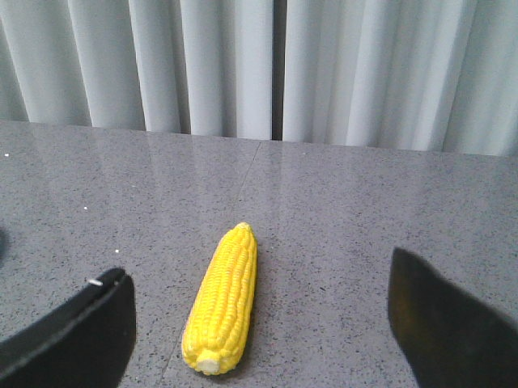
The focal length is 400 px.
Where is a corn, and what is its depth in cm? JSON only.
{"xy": [218, 322], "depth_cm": 30.8}
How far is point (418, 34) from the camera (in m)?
0.622
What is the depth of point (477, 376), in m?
0.075
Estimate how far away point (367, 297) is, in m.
0.393
